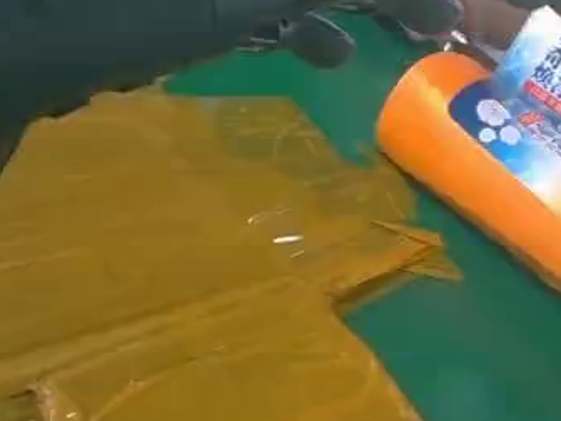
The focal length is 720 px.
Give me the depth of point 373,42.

62.0 cm.

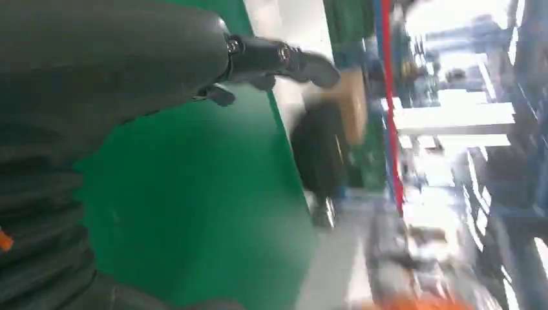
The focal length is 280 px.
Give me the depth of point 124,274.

33.7 cm.

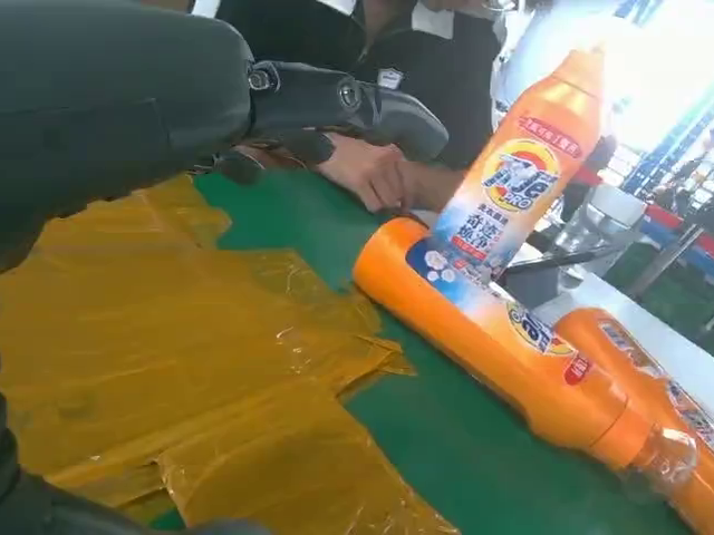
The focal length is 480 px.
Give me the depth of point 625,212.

74.6 cm.

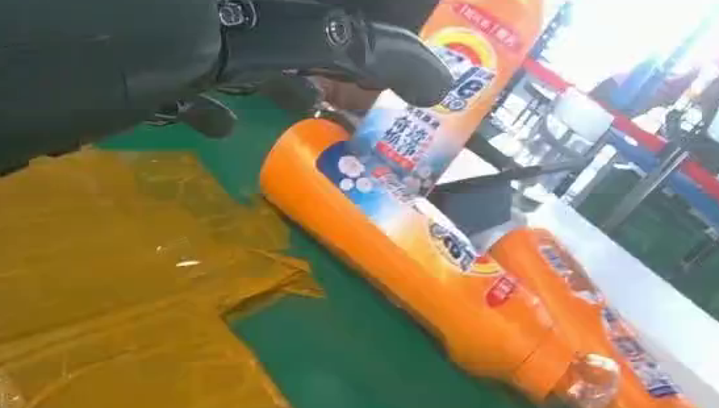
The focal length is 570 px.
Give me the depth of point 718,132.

274.9 cm.

